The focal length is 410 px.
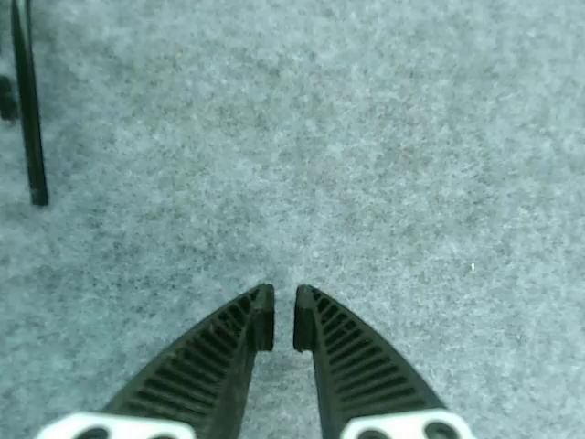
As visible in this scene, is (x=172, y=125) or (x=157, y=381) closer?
(x=157, y=381)

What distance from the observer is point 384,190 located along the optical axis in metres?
0.140

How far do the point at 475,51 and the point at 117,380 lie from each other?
0.534 feet

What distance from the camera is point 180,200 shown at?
0.137 metres

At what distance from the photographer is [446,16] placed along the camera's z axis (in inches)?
5.83

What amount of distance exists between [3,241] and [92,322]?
3.9 cm

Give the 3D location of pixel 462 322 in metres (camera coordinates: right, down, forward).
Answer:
(0.052, 0.034, 0.136)

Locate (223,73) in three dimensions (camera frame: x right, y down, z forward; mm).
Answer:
(-27, -50, 141)

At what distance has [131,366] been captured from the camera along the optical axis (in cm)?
12.9

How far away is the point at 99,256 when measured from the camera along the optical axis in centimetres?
13.3

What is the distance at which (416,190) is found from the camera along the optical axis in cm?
14.1

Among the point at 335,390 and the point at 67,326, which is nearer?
the point at 335,390

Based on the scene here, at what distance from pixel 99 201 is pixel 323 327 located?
0.282 feet

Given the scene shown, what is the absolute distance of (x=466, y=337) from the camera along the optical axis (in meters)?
0.135

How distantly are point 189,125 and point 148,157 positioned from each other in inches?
0.68

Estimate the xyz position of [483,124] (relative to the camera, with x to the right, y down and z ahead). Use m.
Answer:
(0.062, -0.033, 0.143)

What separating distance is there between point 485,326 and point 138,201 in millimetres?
121

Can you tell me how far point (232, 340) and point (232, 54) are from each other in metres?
0.097

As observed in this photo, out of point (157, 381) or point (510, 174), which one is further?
point (510, 174)

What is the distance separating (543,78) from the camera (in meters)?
0.146

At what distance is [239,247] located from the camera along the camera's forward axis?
13.5 centimetres
